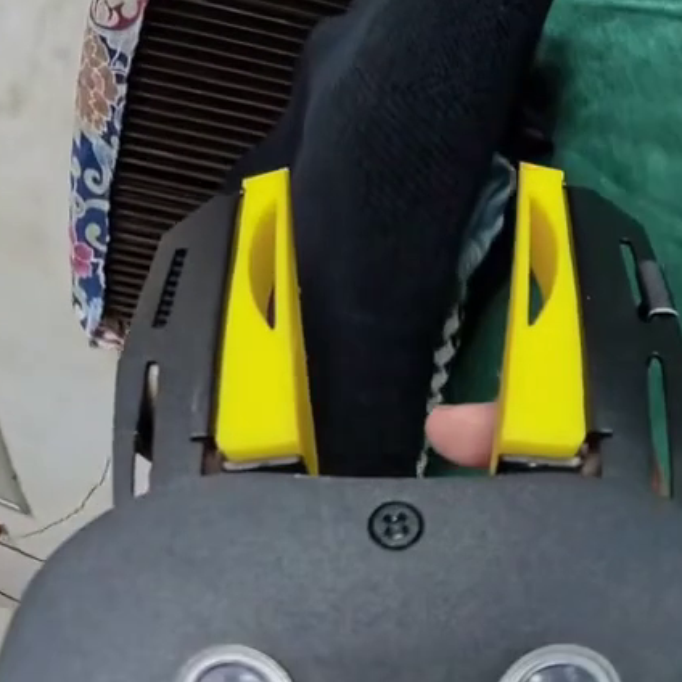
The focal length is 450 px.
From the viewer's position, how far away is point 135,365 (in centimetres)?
8.2

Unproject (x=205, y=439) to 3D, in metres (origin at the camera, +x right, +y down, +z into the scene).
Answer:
(-0.022, 0.017, 0.073)

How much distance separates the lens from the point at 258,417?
0.245 ft

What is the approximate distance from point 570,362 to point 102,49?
2.588 feet

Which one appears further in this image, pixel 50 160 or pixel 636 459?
pixel 50 160

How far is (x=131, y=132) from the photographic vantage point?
0.664 m

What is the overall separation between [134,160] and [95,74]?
158mm

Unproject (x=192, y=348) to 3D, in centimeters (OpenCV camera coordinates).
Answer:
(-2.7, 0.2, 8.2)

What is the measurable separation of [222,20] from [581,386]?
0.716 metres

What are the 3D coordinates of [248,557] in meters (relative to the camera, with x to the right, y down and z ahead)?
(-0.012, 0.027, 0.055)

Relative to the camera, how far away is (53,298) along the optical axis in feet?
3.246

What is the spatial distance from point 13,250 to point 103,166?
423 mm

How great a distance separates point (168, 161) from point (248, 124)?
15.8cm

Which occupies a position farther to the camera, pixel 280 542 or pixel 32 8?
pixel 32 8

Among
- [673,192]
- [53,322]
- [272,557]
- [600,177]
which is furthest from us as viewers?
[53,322]

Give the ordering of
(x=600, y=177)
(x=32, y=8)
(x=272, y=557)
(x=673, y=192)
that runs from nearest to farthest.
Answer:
(x=272, y=557) → (x=673, y=192) → (x=600, y=177) → (x=32, y=8)

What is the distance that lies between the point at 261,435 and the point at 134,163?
0.776 m

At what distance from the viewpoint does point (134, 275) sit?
0.850 m

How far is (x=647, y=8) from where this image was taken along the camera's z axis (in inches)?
5.31

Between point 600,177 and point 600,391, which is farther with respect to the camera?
point 600,177

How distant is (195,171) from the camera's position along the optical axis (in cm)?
71.7

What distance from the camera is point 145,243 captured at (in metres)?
0.807

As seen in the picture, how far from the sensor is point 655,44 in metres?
0.135
